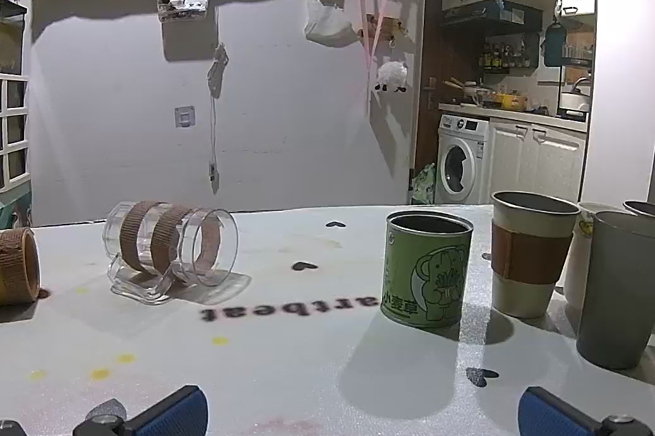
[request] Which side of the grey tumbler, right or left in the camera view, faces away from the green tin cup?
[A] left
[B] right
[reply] [B]
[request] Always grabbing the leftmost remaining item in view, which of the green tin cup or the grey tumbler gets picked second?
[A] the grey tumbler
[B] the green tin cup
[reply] [A]
